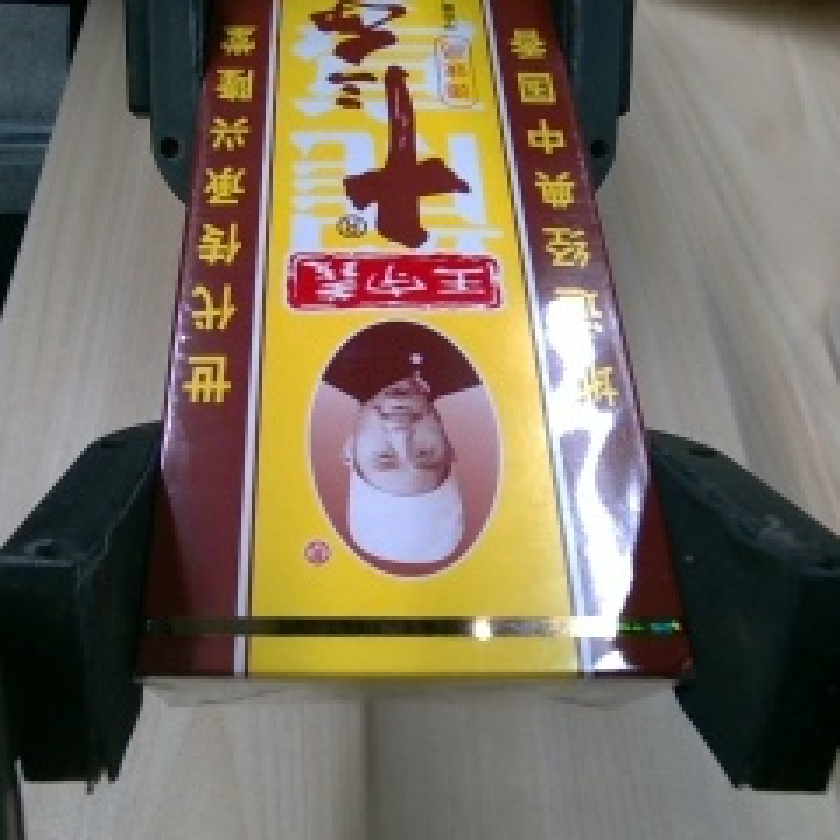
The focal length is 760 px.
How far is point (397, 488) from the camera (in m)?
0.081
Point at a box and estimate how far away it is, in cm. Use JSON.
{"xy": [411, 526], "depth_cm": 7.9}
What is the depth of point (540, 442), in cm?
8.3
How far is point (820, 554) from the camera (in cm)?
6.4
